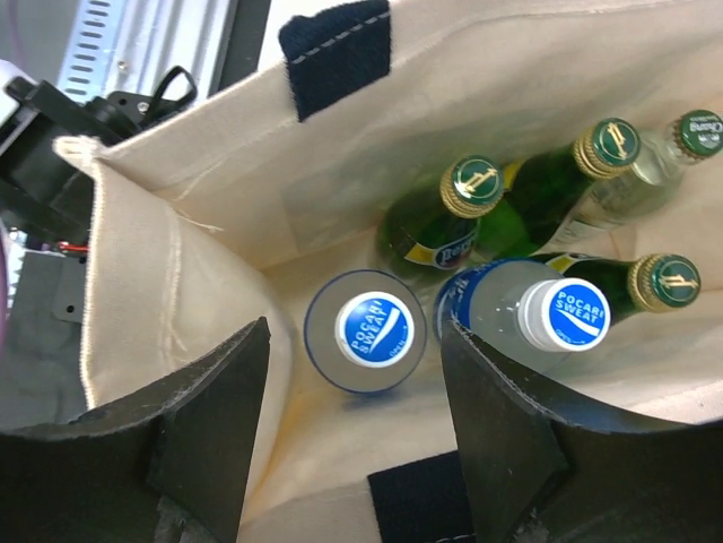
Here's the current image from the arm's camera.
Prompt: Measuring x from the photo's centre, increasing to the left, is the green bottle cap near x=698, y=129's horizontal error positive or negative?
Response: negative

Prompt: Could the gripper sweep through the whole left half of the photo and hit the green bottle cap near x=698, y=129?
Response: no

